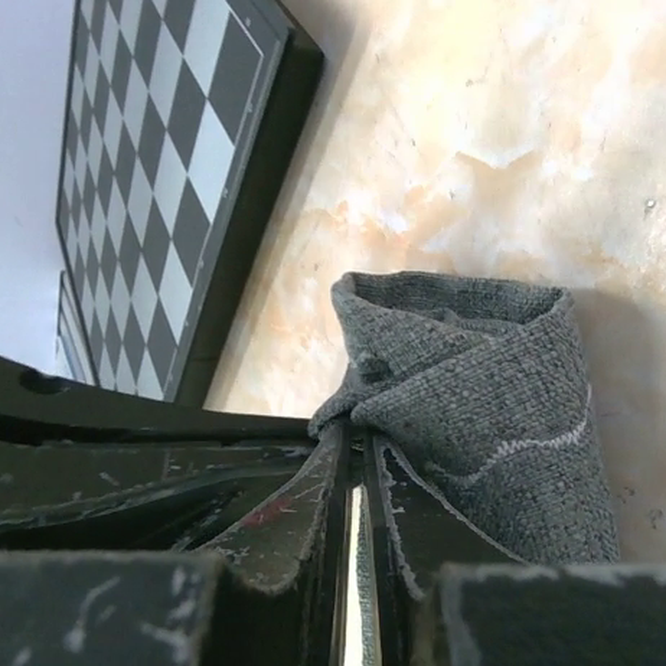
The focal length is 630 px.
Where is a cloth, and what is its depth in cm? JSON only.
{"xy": [466, 375], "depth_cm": 12.5}
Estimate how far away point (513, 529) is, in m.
0.13
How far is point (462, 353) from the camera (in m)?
0.13
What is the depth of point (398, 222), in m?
0.19
